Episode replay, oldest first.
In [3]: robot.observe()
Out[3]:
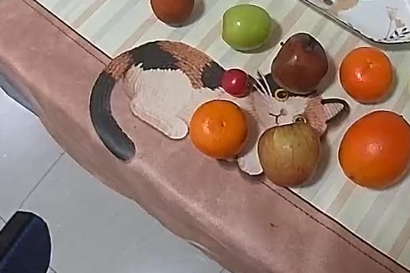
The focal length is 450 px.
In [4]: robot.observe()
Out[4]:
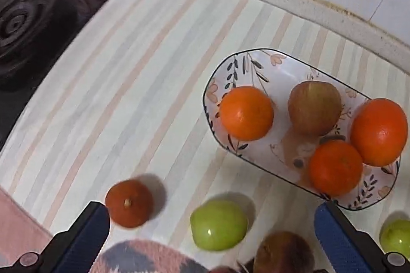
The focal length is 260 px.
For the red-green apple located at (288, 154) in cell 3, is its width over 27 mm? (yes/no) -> yes
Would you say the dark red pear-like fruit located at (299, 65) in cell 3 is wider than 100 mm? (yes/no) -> no
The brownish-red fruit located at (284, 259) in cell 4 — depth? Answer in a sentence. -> Measured from the camera, the brownish-red fruit located at (284, 259) in cell 4 is 223 mm away.
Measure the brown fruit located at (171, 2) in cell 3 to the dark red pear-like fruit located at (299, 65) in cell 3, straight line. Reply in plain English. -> Straight-line distance, the brown fruit located at (171, 2) in cell 3 to the dark red pear-like fruit located at (299, 65) in cell 3: 173 mm.
